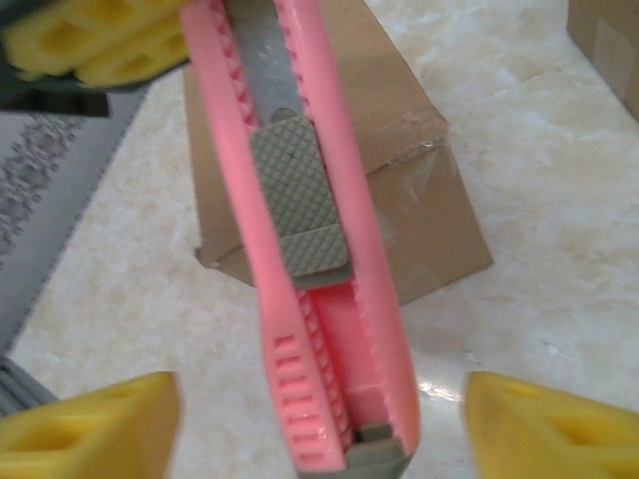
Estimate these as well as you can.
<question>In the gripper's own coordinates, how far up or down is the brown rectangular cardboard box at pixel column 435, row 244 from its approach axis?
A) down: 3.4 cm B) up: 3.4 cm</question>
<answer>A</answer>
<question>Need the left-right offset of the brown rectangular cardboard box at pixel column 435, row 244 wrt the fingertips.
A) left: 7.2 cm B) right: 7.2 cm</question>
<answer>B</answer>
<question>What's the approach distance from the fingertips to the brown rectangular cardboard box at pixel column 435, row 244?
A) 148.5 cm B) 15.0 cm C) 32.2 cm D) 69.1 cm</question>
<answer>B</answer>
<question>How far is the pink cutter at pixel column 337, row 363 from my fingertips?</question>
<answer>1.1 cm</answer>
